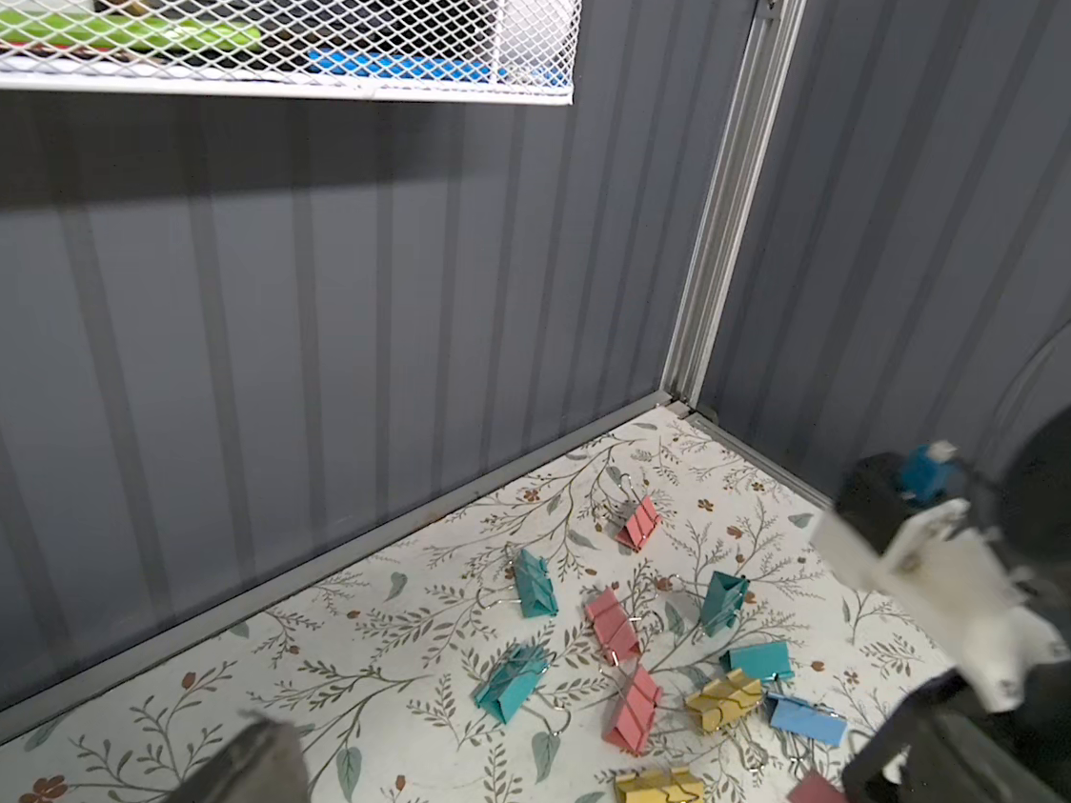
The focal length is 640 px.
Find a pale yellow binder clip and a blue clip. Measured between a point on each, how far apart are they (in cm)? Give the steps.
Pale yellow binder clip: pixel (656, 795), depth ≈ 38.5 cm
Blue clip: pixel (726, 592), depth ≈ 49.2 cm
Difference in the image plane ≈ 10.4 cm
Depth difference = 49.2 - 38.5 = 10.7 cm
Total distance = √(difference in the image plane² + depth difference²) = √(10.4² + 10.7²) = 14.9 cm
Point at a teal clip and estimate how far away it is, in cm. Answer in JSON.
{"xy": [511, 684], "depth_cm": 42.7}
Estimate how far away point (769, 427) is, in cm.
79.2
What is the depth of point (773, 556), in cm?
59.2
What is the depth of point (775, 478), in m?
0.710
